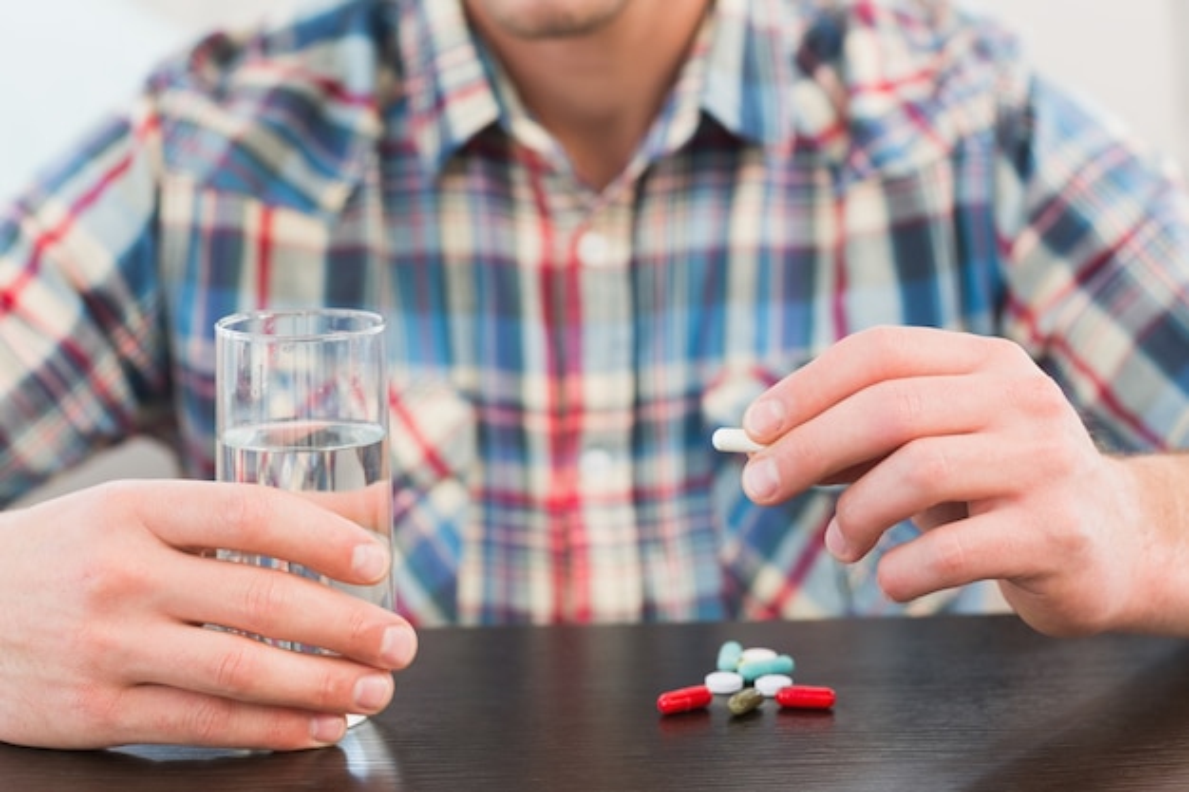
the clear drinking glass at (306,420) breadth: 6 centimetres
depth reading for the clear drinking glass at (306,420): 95 centimetres
the clear drinking glass at (306,420) size along longest axis: 14 centimetres
